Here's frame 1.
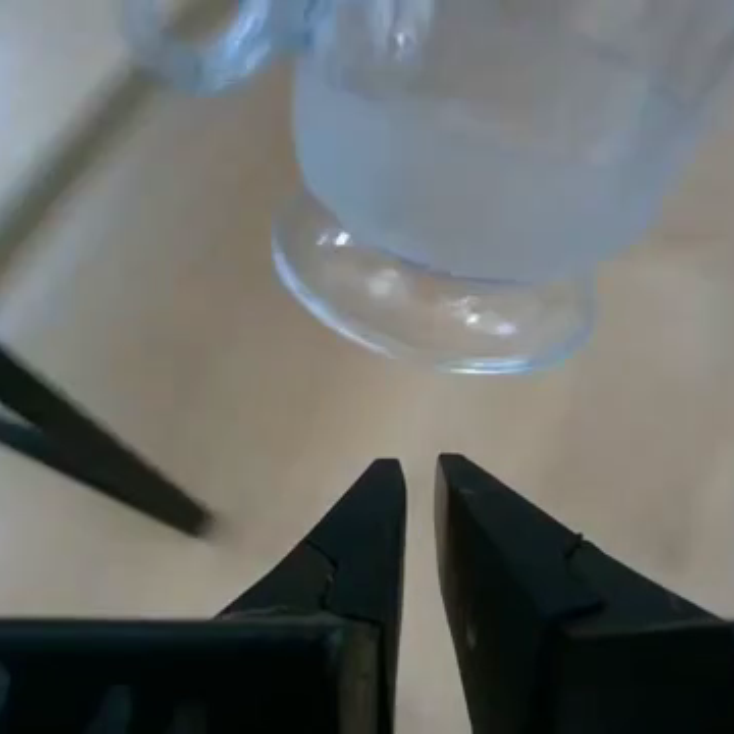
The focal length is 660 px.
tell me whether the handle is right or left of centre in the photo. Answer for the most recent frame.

left

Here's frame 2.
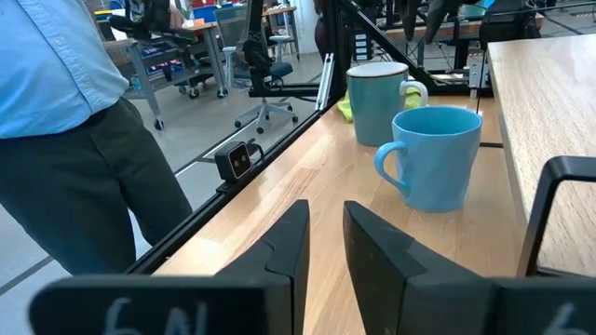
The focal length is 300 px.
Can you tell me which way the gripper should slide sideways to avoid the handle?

left

